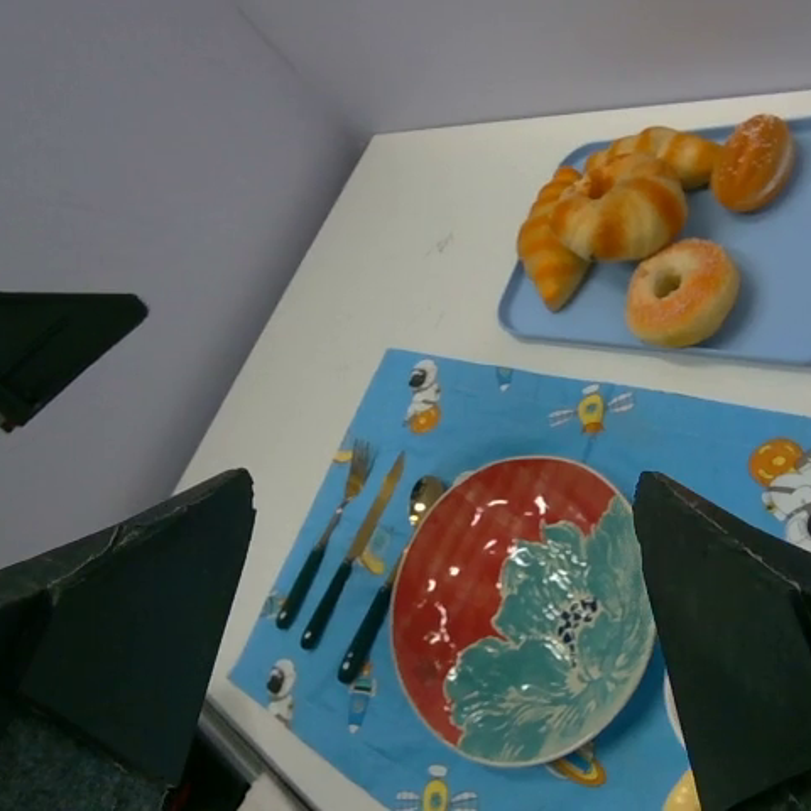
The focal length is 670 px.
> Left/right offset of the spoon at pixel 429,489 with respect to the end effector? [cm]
Looks like 2.7 centimetres to the left.
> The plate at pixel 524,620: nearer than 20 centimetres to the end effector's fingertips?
nope
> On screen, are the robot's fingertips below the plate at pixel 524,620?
Nope.
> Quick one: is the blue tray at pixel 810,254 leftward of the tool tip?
nope
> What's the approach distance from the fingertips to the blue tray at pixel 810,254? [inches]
12.5 inches from the fingertips.
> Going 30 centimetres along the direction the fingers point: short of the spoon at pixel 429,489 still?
nope
